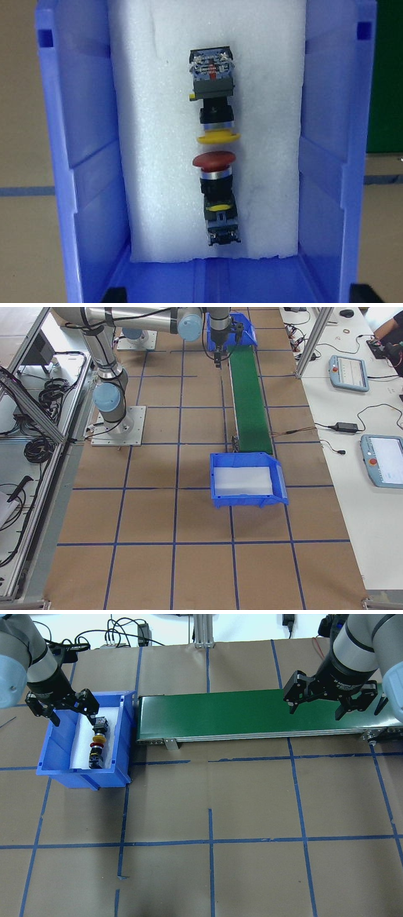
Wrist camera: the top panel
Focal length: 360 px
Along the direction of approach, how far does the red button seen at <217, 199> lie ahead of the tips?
Still 15.6 cm.

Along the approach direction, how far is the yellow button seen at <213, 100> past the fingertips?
15.4 cm.

